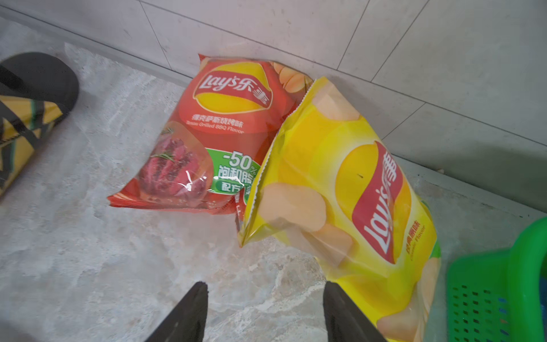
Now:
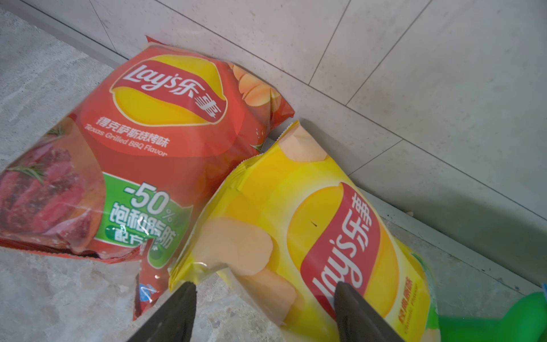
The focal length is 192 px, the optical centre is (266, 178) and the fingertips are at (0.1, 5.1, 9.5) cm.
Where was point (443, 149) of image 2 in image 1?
[464, 105]
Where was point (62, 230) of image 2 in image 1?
[189, 189]
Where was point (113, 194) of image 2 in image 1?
[217, 160]
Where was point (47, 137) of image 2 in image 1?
[163, 136]
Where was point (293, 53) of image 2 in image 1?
[323, 47]
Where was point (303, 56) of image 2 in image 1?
[331, 47]
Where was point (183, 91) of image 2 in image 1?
[243, 87]
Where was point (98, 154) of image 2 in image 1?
[199, 137]
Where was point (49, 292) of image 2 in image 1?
[165, 249]
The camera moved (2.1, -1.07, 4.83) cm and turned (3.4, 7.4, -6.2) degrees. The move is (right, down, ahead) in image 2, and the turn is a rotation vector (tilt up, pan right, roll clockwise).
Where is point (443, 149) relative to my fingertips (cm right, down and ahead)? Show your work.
In image 1: (464, 105)
Lens distortion: small
Without the rotation = (464, 105) rotated by (-3.4, -7.4, 6.2) degrees = (421, 143)
Parallax in x = 421 − 443 = -22 px
Pixels from centre = 421 − 266 = 155 px
Depth = (focal length × move right − pixels from centre × move ahead) / parallax = (192 × 2.1 − 155 × 4.83) / (-22) = (403.2 − 748.65) / (-22) = -345.45 / (-22) = 15.7 cm
Right of the camera = (x − centre x) × depth / focal length = (443 − 266) × 15.7 / 192 = 14.5 cm
Down from the camera = (y − centre y) × depth / focal length = (149 − 178) × 15.7 / 192 = -2.4 cm
From the fingertips = (right, down, depth) − fingertips = (14.5, -2.4, 15.7) − (0.1, 5.1, 9.5) = (14.4, -7.5, 6.2) cm
If I closed now, would that point be between the fingertips? no
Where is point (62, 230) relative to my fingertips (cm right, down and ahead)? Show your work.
In image 1: (189, 189)
Lens distortion: small
Without the rotation = (189, 189) rotated by (-3.4, -7.4, 6.2) degrees = (157, 191)
Parallax in x = 157 − 62 = 95 px
Pixels from centre = 157 − 266 = -109 px
Depth = (focal length × move right − pixels from centre × move ahead) / parallax = (192 × 2.1 − (-109) × 4.83) / 95 = (403.2 − (-526.47)) / 95 = 929.67 / 95 = 9.8 cm
Right of the camera ≈ -10.4 cm
Down from the camera ≈ 2.4 cm
From the fingertips = (right, down, depth) − fingertips = (-10.4, 2.4, 9.8) − (0.1, 5.1, 9.5) = (-10.5, -2.7, 0.3) cm
If I closed now, would that point be between the fingertips? no
